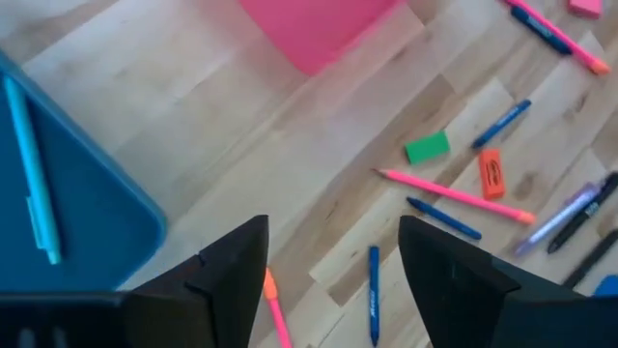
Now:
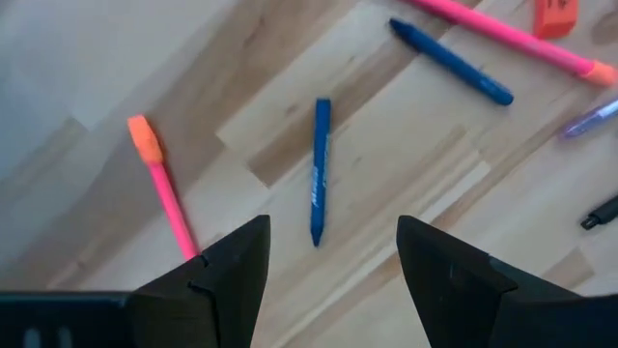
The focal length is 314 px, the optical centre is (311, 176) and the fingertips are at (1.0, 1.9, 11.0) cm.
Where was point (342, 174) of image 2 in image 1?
[387, 293]
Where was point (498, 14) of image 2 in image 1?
[463, 190]
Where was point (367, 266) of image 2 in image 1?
out of view
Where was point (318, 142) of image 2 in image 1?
[373, 272]
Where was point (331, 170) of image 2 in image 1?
[380, 291]
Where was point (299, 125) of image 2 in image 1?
[359, 263]
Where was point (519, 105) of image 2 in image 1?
[485, 239]
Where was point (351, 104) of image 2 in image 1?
[389, 247]
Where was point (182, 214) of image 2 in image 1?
[286, 330]
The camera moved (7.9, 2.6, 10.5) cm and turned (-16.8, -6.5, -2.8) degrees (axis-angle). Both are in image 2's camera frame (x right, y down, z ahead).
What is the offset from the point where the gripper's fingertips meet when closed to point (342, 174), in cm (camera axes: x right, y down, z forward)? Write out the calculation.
Match in image 1: (387, 293)
Lens distortion: small
Without the rotation = (387, 293) rotated by (16.8, 6.5, 2.8) degrees = (416, 202)
Shift in x = 416 − 342 = 74 px
Pixels from centre = 416 − 311 = 105 px
Depth = (focal length × move right − pixels from centre × move ahead) / shift = (314 × 7.9 − 105 × 10.5) / 74 = (2480.6 − 1102.5) / 74 = 1378.1 / 74 = 18.6 cm
Right of the camera = (x − centre x) × depth / focal length = (342 − 311) × 18.6 / 314 = 1.8 cm
Down from the camera = (y − centre y) × depth / focal length = (174 − 176) × 18.6 / 314 = -0.1 cm
Offset = (right, down, depth) − fingertips = (1.8, -0.1, 18.6) − (1.0, 1.9, 11.0) = (0.8, -2.0, 7.6) cm
Would the fingertips close on that exact spot? no
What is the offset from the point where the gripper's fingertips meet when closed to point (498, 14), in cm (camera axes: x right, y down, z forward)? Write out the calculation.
Match in image 1: (463, 190)
Lens distortion: small
Without the rotation = (463, 190) rotated by (16.8, 6.5, 2.8) degrees = (516, 103)
Shift in y = 103 − 14 = 89 px
Pixels from centre = 103 − 176 = -73 px
Depth = (focal length × move down − pixels from centre × move ahead) / shift = (314 × 2.6 − (-73) × 10.5) / 89 = (816.4 − (-766.5)) / 89 = 1582.9 / 89 = 17.8 cm
Right of the camera ≈ 10.8 cm
Down from the camera ≈ -9.3 cm
Offset = (right, down, depth) − fingertips = (10.8, -9.3, 17.8) − (1.0, 1.9, 11.0) = (9.8, -11.2, 6.8) cm
Would the fingertips close on that exact spot? no
